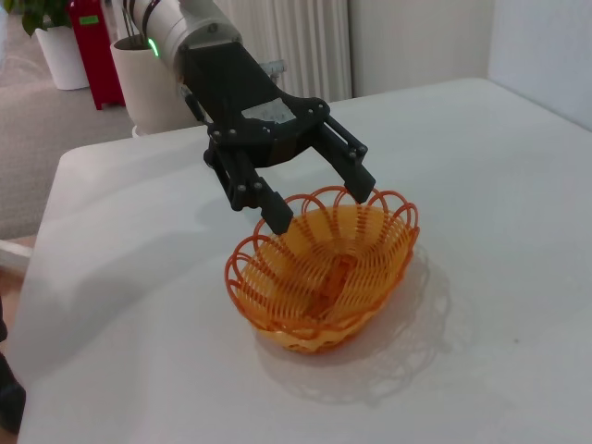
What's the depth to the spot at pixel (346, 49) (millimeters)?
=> 1717 mm
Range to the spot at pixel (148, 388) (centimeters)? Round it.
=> 35 cm
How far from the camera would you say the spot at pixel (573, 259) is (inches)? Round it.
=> 17 in
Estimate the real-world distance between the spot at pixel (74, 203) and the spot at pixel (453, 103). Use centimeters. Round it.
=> 48 cm
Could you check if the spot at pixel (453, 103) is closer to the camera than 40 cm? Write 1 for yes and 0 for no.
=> 0
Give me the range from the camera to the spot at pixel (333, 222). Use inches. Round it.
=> 17 in
